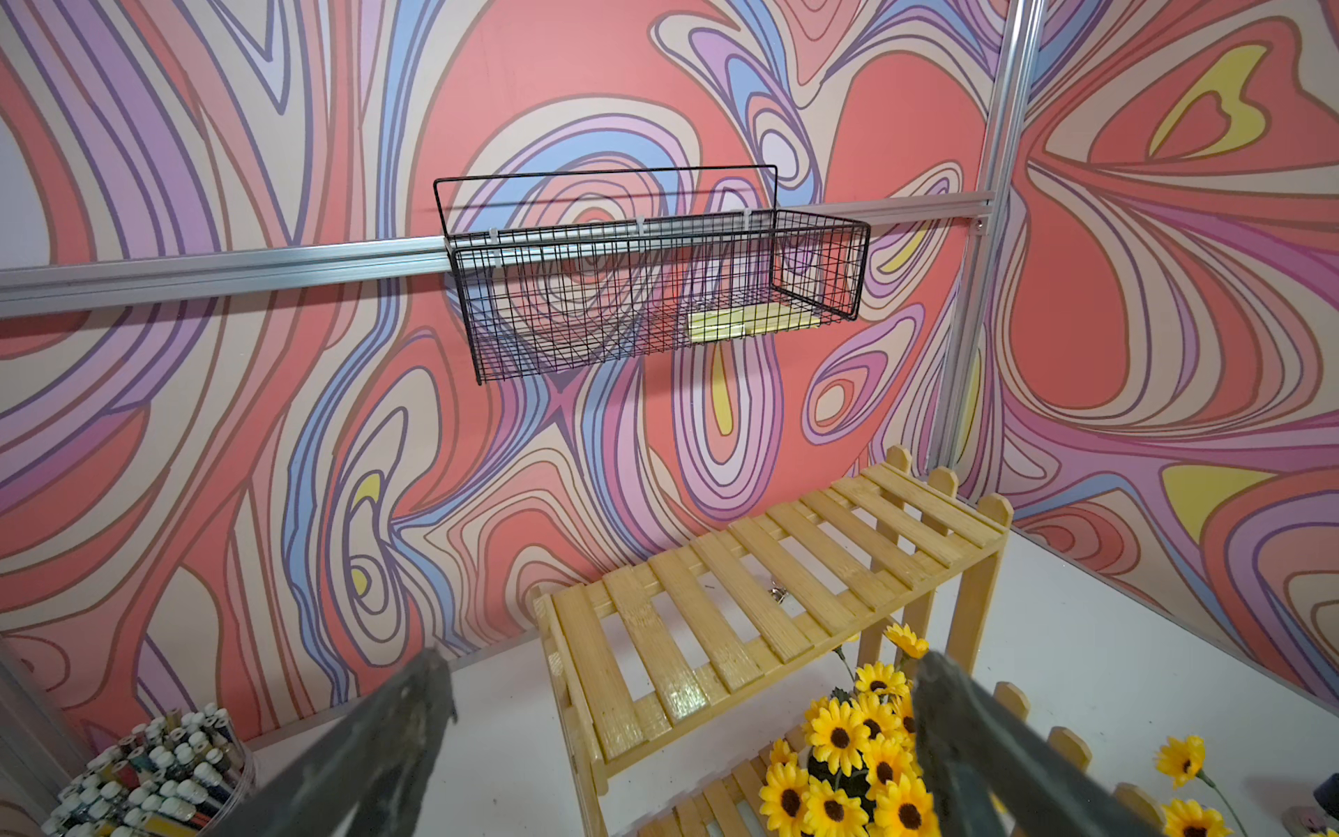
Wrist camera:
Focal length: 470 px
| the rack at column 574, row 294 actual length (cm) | 41 |
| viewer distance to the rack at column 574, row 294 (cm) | 54 |
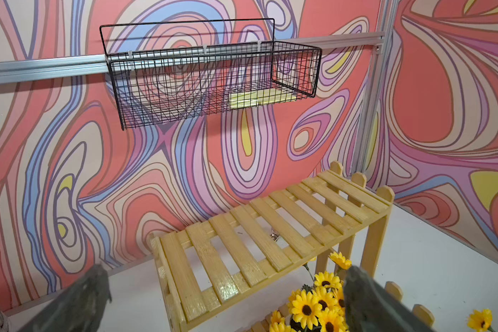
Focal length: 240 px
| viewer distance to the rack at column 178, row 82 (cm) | 54 |
